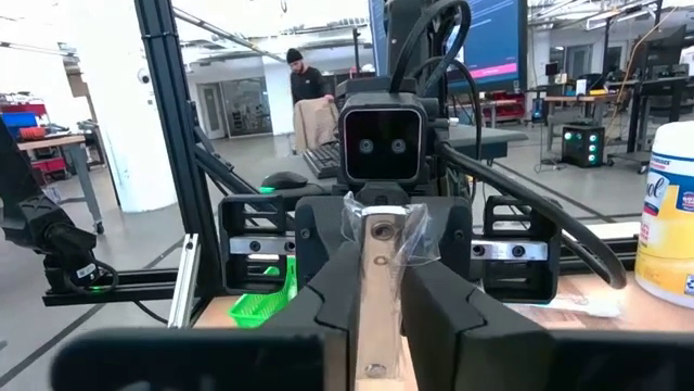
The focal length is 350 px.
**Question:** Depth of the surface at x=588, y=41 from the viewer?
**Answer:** 4.944 m.

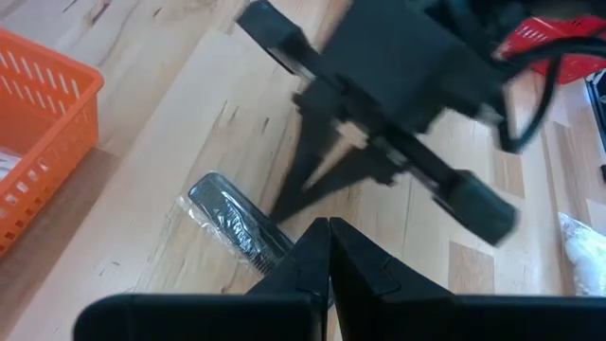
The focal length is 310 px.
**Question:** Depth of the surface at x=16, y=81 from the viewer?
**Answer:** 0.185 m.

